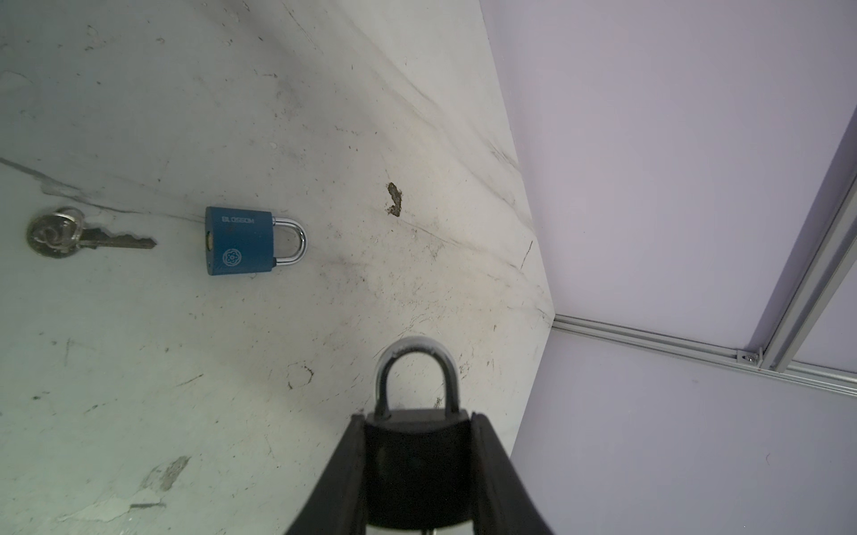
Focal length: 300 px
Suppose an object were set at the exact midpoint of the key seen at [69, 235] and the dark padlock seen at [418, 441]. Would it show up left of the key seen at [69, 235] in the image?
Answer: no
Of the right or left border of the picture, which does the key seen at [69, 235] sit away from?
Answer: right
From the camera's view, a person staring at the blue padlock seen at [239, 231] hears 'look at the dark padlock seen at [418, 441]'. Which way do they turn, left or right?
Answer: right
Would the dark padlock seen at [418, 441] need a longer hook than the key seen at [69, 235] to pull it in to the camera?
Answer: no
